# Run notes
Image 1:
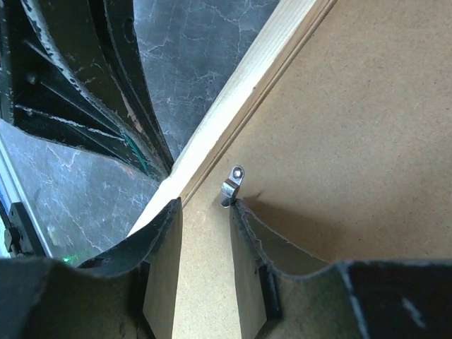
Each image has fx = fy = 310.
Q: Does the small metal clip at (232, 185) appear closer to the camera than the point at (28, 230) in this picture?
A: Yes
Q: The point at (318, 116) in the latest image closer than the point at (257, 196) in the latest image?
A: Yes
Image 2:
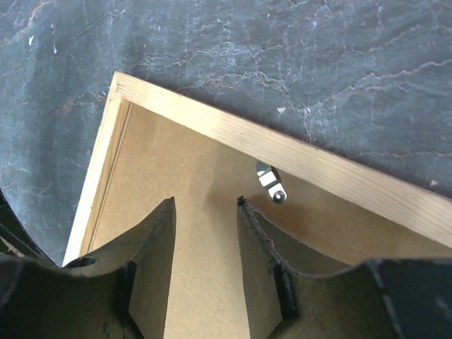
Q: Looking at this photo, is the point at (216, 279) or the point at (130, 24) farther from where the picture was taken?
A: The point at (130, 24)
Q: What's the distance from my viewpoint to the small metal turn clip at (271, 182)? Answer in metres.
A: 0.150 metres
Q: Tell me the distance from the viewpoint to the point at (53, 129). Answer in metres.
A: 0.265 metres
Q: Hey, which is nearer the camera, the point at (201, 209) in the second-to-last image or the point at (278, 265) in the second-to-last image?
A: The point at (278, 265) in the second-to-last image
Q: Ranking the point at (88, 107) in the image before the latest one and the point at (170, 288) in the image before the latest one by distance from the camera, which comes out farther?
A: The point at (88, 107) in the image before the latest one
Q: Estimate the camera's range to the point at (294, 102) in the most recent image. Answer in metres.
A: 0.154 metres
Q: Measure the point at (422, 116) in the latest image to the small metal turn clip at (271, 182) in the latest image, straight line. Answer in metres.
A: 0.068 metres
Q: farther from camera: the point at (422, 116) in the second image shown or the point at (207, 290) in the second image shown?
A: The point at (207, 290) in the second image shown
